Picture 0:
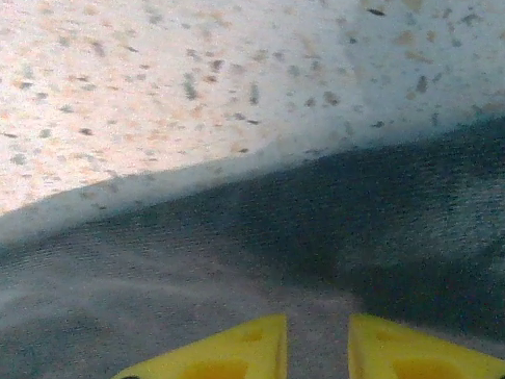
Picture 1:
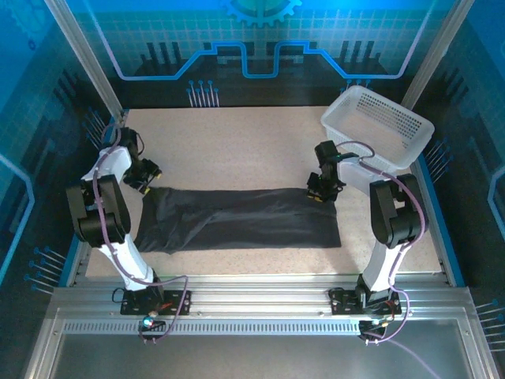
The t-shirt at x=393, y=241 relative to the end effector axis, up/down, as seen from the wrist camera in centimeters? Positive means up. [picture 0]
+2.1
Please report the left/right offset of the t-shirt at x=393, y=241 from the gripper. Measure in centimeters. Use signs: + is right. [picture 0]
+1.7
